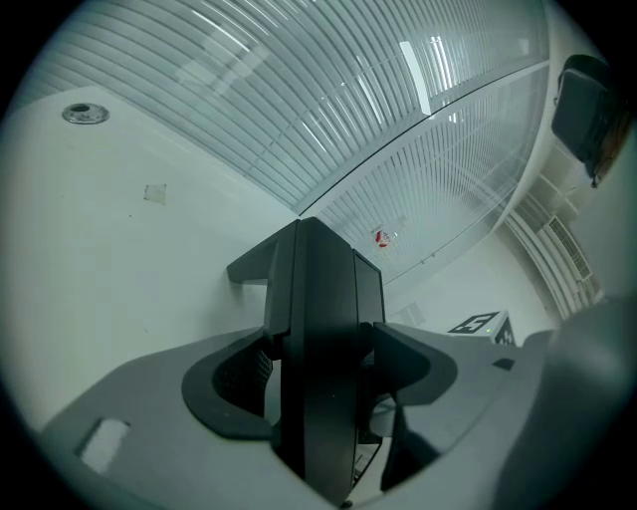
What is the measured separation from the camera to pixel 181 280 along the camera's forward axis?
9.2 centimetres

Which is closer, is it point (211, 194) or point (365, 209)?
point (211, 194)

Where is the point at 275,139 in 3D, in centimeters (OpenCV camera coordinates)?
(-8.8, -22.6, 24.9)

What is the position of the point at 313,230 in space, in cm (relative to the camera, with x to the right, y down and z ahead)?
(-0.5, -1.7, 10.6)

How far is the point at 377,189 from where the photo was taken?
16.74 inches

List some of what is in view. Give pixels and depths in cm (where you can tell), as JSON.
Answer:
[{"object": "tabletop", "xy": [100, 249]}, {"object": "telephone", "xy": [318, 338], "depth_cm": 8.7}, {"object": "round cable grommet", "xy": [87, 115]}]

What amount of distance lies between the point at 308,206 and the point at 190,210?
0.285 metres

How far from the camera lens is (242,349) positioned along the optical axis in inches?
2.61

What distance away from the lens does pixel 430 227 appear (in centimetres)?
72.3

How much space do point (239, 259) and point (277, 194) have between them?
262 mm

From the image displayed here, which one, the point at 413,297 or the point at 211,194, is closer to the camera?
the point at 211,194

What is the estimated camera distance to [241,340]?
2.98 inches

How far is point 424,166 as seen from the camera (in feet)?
1.293

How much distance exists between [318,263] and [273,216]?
0.202 m

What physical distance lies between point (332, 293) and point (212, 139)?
13.00 inches

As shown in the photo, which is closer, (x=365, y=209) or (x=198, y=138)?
(x=198, y=138)

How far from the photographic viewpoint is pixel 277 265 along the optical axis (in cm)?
10.6

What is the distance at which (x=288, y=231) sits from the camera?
0.111 m
